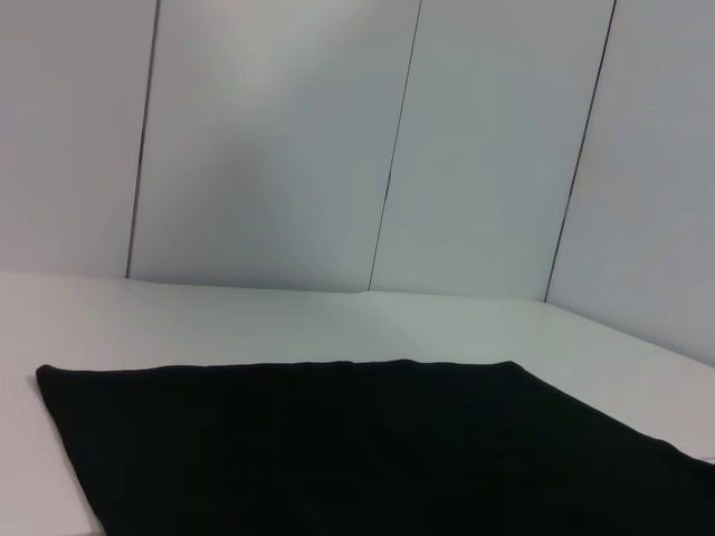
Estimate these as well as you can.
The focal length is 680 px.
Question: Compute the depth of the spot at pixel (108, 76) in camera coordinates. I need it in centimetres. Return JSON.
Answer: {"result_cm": 87.5}

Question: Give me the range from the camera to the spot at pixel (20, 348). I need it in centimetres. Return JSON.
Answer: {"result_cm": 63.0}

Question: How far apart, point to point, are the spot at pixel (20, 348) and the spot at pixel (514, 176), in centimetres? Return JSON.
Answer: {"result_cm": 87.4}

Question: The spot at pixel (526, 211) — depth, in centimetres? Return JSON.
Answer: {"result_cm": 125.4}

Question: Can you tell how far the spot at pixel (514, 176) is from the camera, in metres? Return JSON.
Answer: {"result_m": 1.221}

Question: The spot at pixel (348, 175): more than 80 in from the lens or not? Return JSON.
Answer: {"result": false}

